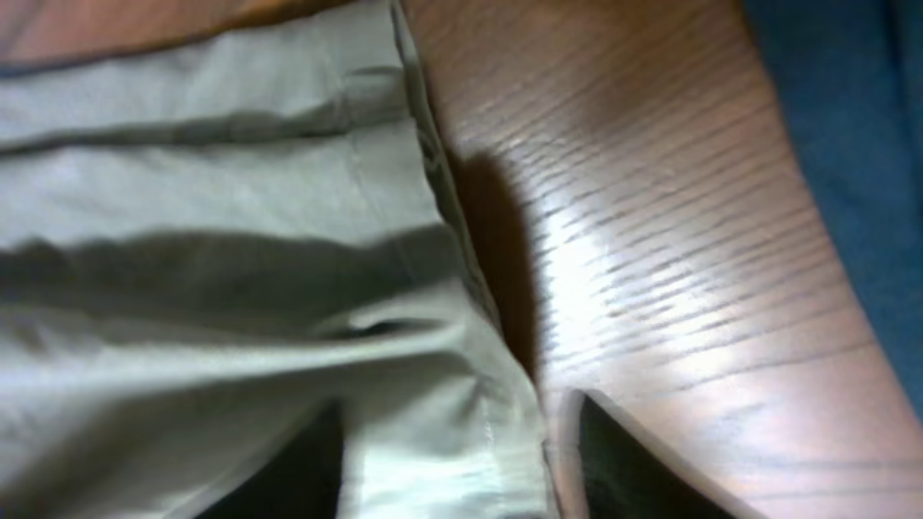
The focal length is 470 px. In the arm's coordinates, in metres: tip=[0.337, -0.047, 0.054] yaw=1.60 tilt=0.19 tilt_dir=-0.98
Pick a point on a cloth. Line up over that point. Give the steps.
Cloth: at (241, 281)
Going straight down, the gripper lands at: (491, 262)
Offset right in the image ≈ -0.087 m
Offset up in the image ≈ -0.013 m
Image right, in the arm's axes = (cos(yaw), sin(yaw)) = (cos(1.60), sin(1.60)) = (-0.029, 1.000)
Image up, in the arm's axes = (-sin(yaw), cos(yaw)) = (-1.000, -0.029)
Move = offset right × image right + offset up × image up = -0.087 × (-0.029, 1.000) + (-0.013) × (-1.000, -0.029) = (0.016, -0.087) m
New position = tip + move = (0.337, -0.047) + (0.016, -0.087) = (0.353, -0.134) m
Length of the move = √(0.016² + (-0.087)²) = 0.088 m
Lined up to begin with (within 0.02 m)? 0.088 ≥ 0.02, so no
